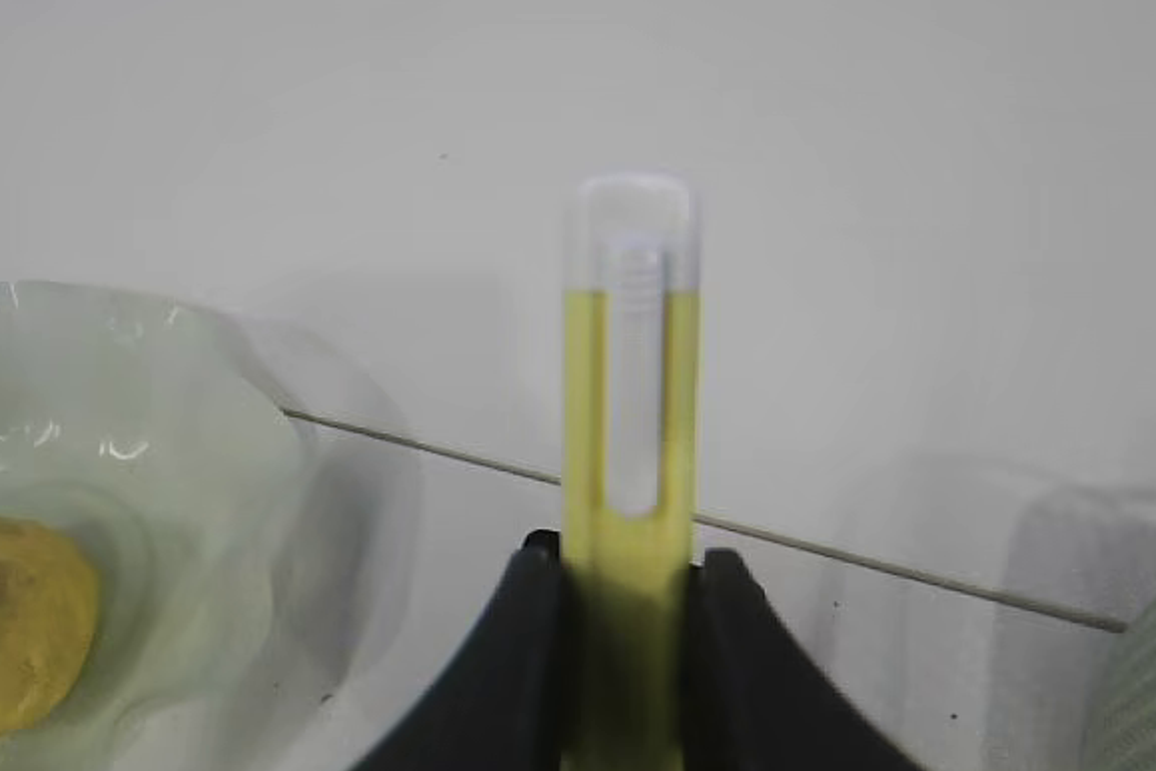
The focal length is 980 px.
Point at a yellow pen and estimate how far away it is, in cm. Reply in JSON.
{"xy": [631, 318], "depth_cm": 10.7}
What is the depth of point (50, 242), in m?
0.477
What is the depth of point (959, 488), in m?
0.433
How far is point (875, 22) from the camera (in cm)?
60.9
